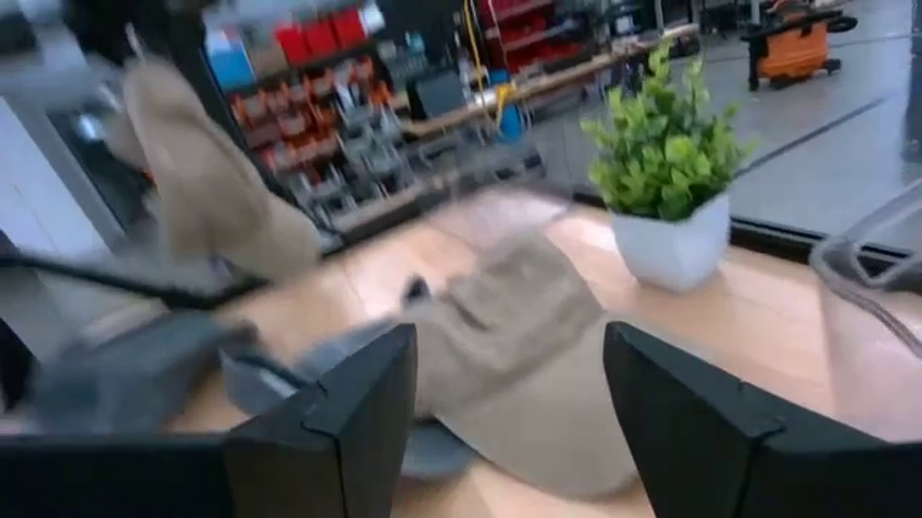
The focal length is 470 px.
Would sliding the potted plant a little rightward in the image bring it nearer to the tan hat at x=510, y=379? no
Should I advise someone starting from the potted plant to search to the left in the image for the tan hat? yes
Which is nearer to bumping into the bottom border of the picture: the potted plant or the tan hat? the tan hat
